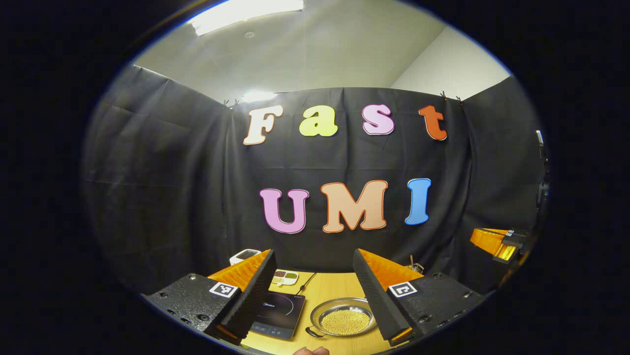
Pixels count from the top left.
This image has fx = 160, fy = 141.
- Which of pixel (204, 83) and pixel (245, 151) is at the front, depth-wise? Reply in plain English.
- Pretty sure it's pixel (245, 151).
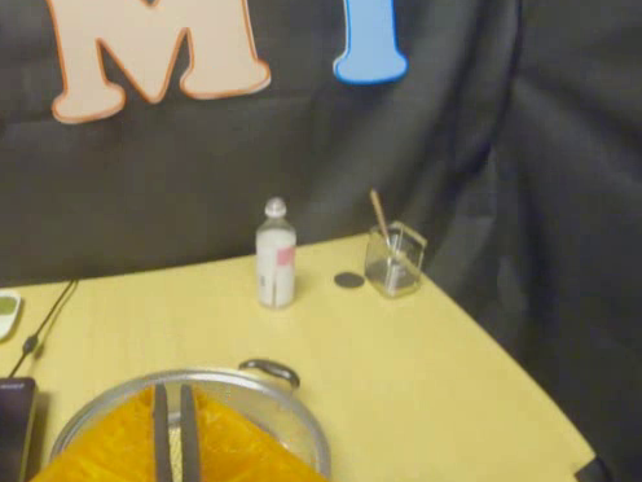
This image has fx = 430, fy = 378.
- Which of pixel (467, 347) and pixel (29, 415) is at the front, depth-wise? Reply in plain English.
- Pretty sure it's pixel (29, 415).
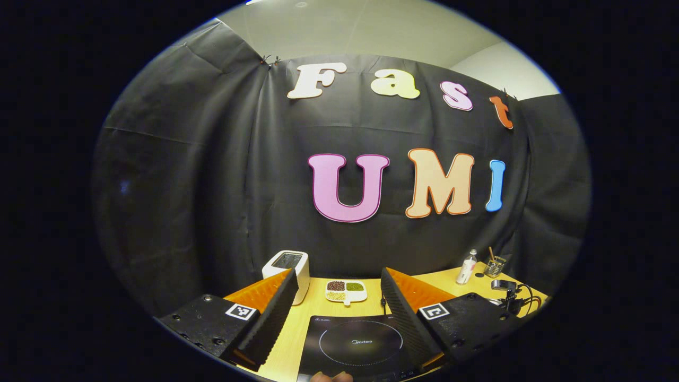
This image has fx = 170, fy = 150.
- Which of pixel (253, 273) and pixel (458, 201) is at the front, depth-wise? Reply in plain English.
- Pretty sure it's pixel (458, 201).
